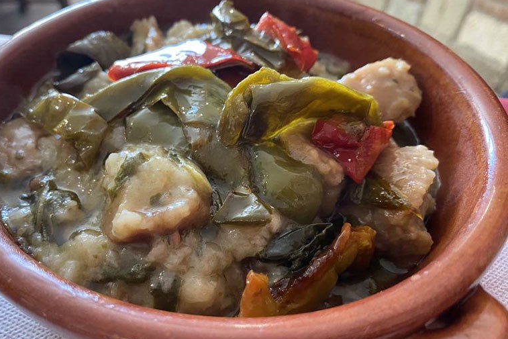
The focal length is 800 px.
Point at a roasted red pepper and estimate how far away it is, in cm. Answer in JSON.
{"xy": [178, 58], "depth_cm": 26.7}
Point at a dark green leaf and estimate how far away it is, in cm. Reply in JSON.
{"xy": [169, 90], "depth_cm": 25.1}
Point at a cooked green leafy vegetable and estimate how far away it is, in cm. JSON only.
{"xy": [286, 105], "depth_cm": 23.8}
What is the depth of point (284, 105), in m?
0.237
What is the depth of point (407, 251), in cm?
24.0
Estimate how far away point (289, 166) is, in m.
0.236
